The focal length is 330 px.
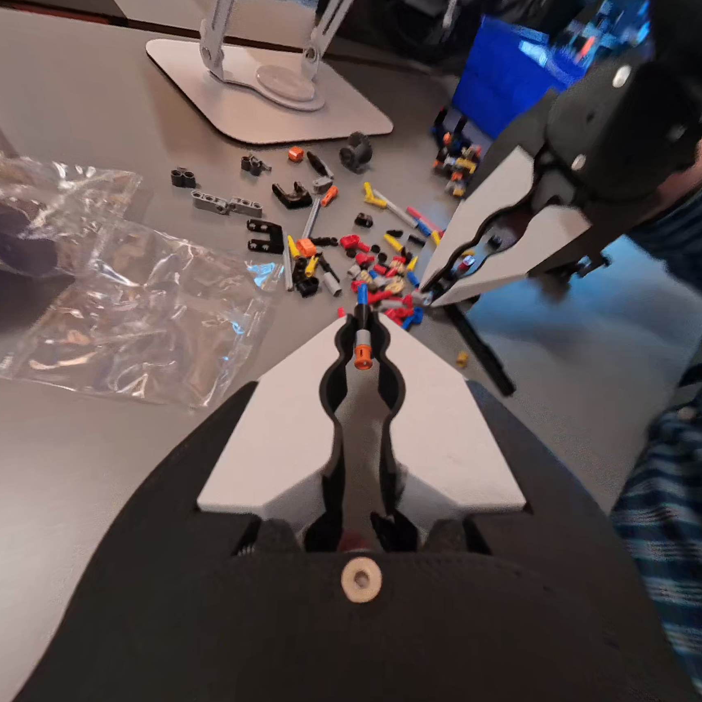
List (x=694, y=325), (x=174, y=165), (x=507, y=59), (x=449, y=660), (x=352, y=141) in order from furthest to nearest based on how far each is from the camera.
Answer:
1. (x=507, y=59)
2. (x=694, y=325)
3. (x=352, y=141)
4. (x=174, y=165)
5. (x=449, y=660)

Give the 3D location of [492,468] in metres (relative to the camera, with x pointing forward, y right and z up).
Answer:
(0.069, 0.030, -0.025)

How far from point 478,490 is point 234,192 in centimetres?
26.8

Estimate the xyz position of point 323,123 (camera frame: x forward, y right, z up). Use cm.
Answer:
(35.1, -2.8, 24.1)

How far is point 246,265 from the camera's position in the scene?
0.216m

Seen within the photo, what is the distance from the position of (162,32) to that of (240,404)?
0.482 metres

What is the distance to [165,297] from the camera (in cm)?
18.8

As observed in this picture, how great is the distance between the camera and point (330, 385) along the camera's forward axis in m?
0.098

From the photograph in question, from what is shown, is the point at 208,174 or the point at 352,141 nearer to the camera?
the point at 208,174

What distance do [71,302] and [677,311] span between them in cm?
59.2

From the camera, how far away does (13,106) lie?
9.11 inches

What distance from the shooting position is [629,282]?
39.3 cm

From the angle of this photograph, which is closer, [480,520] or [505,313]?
[480,520]

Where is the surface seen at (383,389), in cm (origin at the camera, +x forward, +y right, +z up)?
(10.8, 1.1, -1.3)

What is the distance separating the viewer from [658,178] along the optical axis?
0.533 ft

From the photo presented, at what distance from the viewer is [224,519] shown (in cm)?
6.2

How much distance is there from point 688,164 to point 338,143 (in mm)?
289

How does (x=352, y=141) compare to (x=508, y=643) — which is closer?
(x=508, y=643)

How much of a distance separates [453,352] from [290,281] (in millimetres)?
126

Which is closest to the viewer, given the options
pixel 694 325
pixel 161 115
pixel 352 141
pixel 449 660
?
pixel 449 660

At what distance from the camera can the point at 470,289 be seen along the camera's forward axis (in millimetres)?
216

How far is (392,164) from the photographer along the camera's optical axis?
14.13 inches

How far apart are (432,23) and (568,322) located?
1.891 ft
